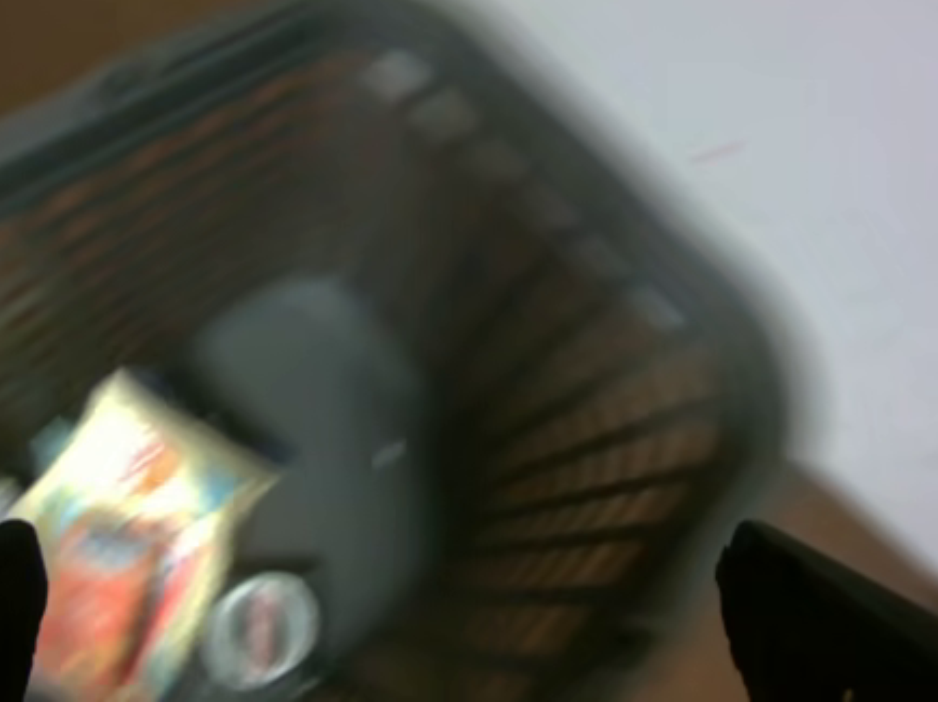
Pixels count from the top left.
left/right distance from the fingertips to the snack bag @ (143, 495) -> Approximately 137 millimeters to the left.
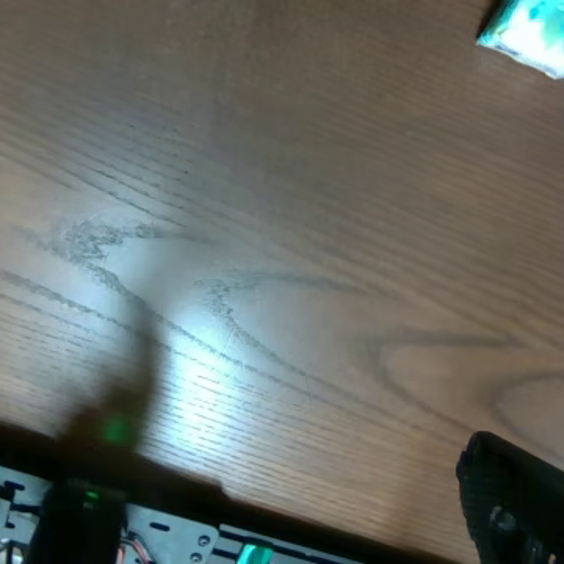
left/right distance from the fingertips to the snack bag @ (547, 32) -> Approximately 165 millimeters to the right.
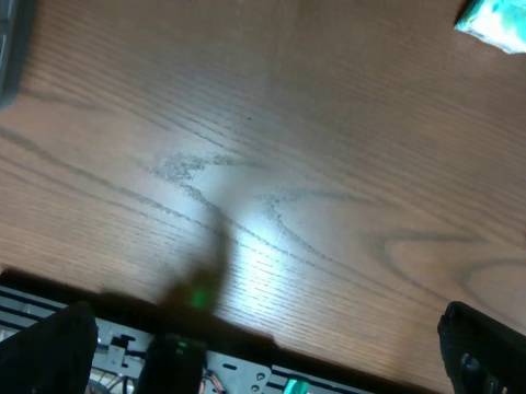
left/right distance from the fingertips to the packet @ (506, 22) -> Approximately 167 millimeters to the right.
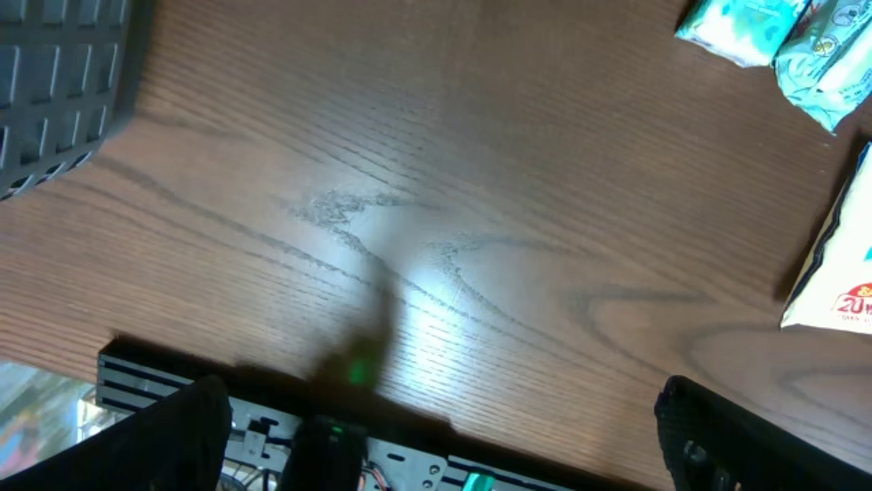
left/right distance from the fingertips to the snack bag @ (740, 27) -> Approximately 167 millimeters to the right.
